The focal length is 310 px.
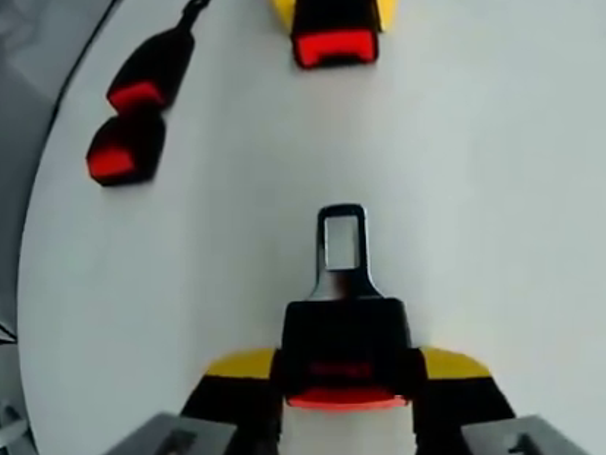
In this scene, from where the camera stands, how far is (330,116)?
163mm

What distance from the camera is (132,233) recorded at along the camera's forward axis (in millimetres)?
172

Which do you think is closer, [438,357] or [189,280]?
[438,357]

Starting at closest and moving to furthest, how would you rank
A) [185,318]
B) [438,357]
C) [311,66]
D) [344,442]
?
[438,357], [344,442], [185,318], [311,66]

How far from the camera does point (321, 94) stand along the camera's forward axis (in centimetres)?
16.9

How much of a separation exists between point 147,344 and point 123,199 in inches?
3.70

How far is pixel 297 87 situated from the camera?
0.174 meters

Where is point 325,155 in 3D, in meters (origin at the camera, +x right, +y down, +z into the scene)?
(0.011, -0.037, 0.157)

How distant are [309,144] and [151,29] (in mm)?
242

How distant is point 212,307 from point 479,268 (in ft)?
0.426

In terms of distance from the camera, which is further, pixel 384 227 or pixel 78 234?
pixel 78 234

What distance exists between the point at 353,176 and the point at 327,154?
1.9 cm

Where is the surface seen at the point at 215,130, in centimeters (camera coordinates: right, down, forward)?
(-5.4, -5.8, 17.8)

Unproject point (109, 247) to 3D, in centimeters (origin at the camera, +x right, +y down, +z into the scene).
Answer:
(-12.8, 1.4, 17.4)

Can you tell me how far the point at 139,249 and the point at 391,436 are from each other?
0.168 m

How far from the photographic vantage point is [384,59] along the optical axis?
16.8 cm

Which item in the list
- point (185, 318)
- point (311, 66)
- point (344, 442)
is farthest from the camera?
point (311, 66)

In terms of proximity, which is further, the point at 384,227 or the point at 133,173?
the point at 133,173

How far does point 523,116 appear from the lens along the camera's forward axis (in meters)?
0.138

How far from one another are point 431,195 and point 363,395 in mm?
96

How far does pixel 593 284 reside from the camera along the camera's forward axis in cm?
10.5

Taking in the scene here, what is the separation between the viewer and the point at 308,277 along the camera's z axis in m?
0.142

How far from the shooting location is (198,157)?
175mm
